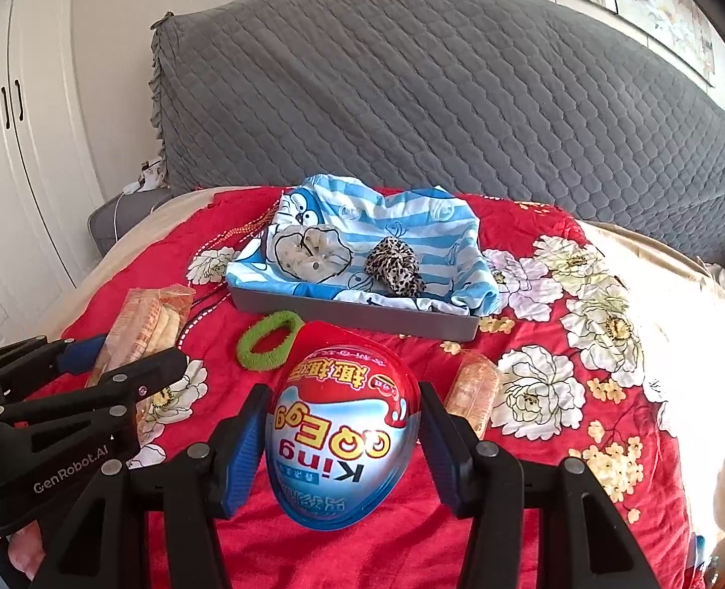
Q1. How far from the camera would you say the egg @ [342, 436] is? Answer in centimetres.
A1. Around 7.8 cm.

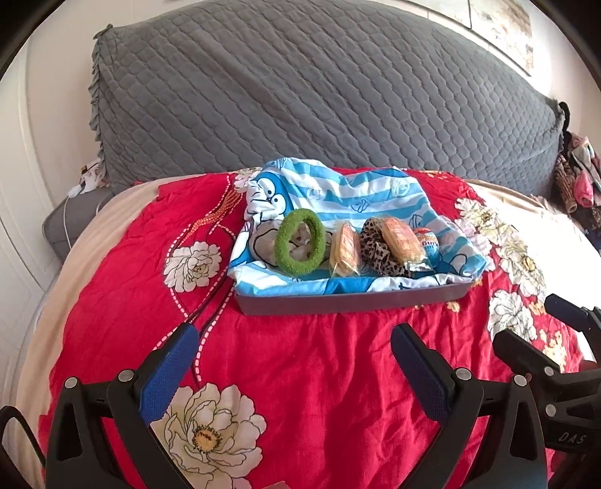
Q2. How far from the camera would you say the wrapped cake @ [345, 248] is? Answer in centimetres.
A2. Around 27.9 cm.

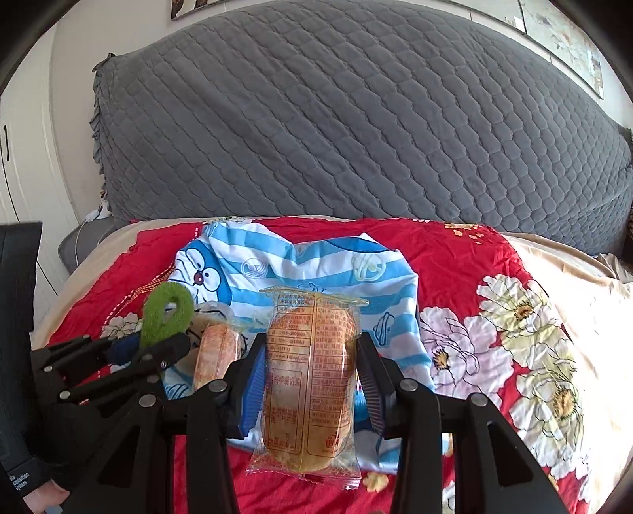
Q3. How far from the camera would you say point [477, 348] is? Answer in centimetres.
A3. Around 22.4 cm.

